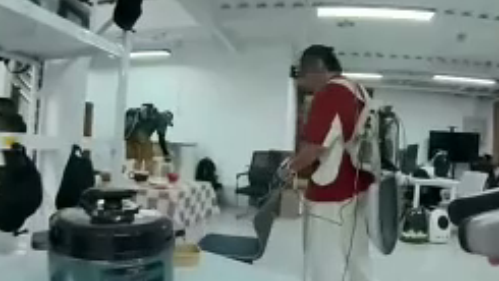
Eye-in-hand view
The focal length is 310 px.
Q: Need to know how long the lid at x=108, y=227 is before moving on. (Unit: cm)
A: I'd say 22.5 cm.
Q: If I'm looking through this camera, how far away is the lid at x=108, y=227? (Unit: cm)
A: Depth: 51.4 cm.
